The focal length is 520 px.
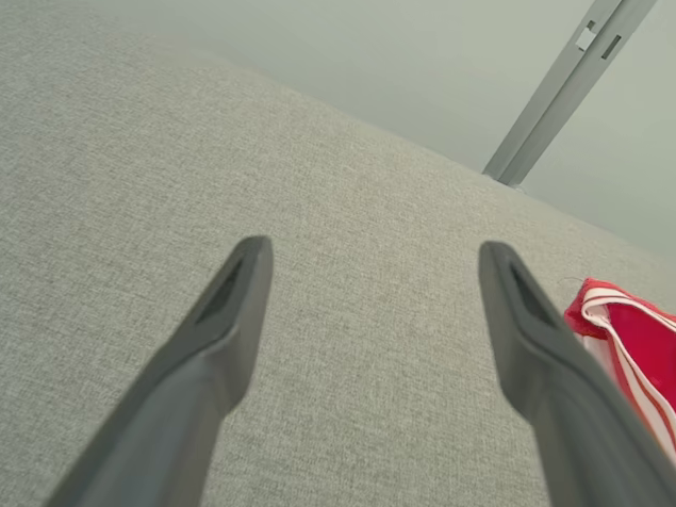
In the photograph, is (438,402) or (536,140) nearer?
(438,402)

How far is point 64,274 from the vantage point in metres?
0.213

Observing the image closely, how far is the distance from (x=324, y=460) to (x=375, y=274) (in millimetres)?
111

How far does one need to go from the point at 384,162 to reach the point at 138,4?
16.69 inches

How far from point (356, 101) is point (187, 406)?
0.648 m

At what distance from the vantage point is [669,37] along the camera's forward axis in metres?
0.621

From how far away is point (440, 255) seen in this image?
1.052ft

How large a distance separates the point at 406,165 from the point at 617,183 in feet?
1.612

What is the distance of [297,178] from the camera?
32.3 centimetres

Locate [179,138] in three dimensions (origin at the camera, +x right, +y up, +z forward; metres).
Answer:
(-0.092, 0.067, 0.305)

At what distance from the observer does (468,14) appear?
603 millimetres

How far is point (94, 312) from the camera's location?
205 mm

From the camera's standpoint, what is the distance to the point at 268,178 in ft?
1.021

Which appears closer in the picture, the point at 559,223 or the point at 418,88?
the point at 559,223

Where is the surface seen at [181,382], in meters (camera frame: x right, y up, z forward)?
(-0.023, -0.019, 0.077)

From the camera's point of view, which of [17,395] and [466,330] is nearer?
[17,395]

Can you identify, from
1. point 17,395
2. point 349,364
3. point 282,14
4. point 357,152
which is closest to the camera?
point 17,395

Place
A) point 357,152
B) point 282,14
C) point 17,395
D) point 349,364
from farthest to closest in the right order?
point 282,14, point 357,152, point 349,364, point 17,395

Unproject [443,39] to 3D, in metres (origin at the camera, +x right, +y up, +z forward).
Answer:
(0.130, 0.262, 0.623)

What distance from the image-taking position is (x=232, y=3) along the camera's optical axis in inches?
24.08

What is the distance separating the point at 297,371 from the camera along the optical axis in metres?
0.222

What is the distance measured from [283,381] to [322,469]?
0.037 meters

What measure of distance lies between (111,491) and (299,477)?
0.141 metres
